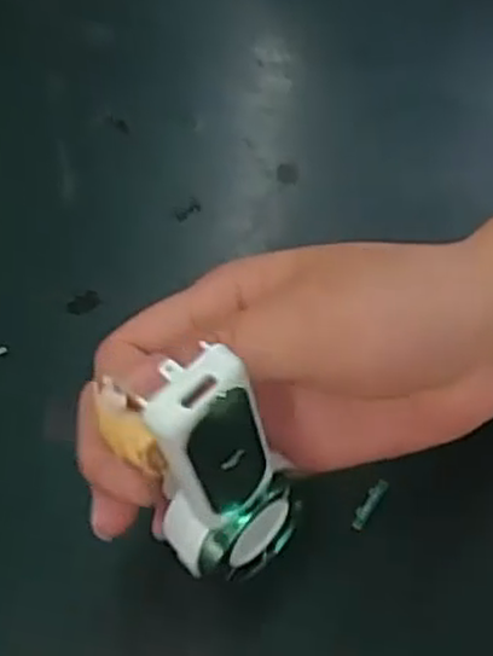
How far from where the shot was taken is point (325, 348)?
217 mm

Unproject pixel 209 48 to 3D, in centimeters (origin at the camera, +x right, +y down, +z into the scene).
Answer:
(-1.7, -12.8, 41.2)

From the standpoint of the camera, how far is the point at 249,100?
0.39 meters

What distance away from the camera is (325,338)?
0.22 m

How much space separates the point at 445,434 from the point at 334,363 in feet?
0.18

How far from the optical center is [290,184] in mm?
368

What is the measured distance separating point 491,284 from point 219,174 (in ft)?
0.54

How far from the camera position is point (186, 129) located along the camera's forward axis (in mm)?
387

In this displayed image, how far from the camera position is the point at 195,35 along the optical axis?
0.42m

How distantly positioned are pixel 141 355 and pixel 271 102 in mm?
202

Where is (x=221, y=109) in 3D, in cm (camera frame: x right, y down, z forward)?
(-1.1, -9.5, 39.1)

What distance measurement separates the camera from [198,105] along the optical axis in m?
0.39

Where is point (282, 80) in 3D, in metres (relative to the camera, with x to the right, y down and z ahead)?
(0.015, -0.109, 0.396)

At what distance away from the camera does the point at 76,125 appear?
38.3 cm

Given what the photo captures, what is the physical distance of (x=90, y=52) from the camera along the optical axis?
0.41 m
